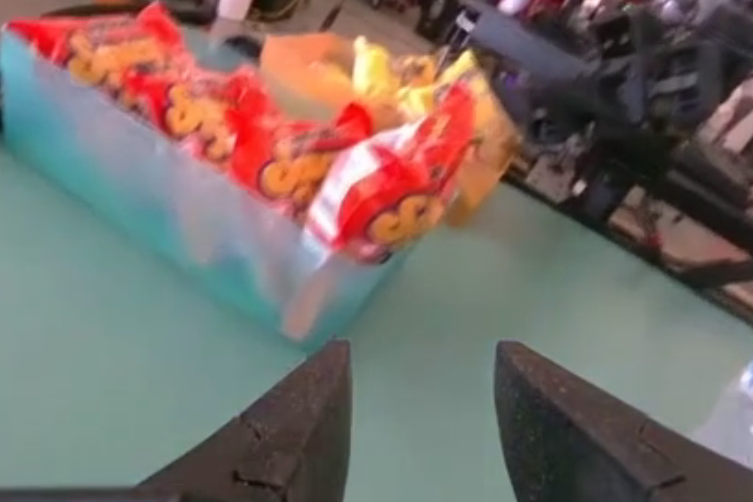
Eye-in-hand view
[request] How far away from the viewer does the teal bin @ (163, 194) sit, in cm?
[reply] 33
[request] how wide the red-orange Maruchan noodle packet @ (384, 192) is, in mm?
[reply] 56
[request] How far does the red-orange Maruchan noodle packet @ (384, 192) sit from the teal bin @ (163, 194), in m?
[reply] 0.13
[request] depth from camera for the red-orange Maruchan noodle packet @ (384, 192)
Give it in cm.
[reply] 28
